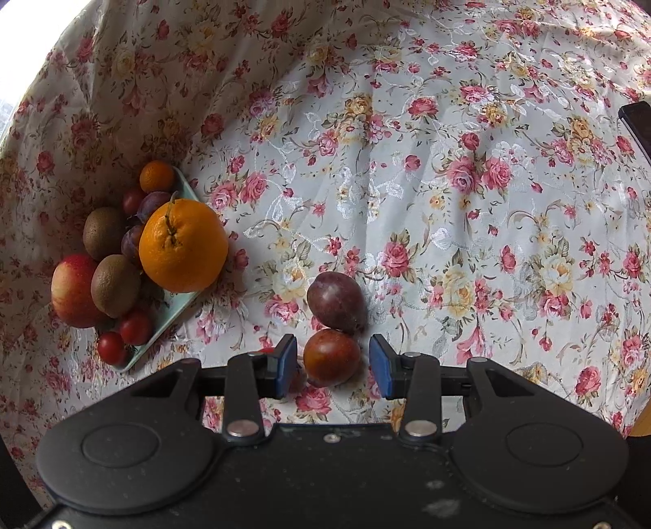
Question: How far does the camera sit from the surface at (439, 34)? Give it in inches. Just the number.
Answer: 9.5

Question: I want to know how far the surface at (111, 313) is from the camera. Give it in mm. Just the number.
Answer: 198

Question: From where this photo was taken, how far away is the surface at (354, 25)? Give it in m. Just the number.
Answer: 0.233

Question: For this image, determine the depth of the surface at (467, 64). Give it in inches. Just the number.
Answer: 8.8

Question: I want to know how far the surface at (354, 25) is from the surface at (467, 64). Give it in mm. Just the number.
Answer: 118

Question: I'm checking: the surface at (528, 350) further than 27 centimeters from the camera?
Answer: Nope.

